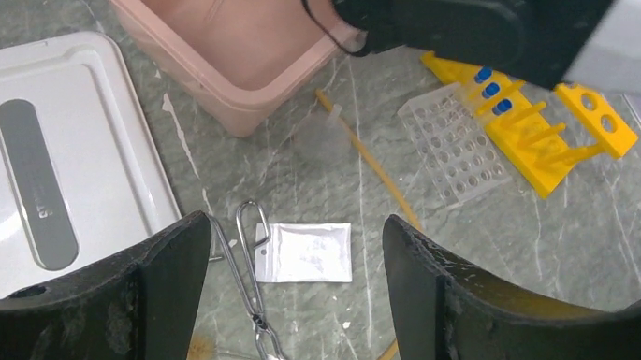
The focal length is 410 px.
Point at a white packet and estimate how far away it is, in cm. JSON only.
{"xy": [306, 252], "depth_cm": 41.2}
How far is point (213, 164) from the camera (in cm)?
42.5
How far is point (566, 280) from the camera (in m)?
0.479
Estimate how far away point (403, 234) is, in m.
0.118
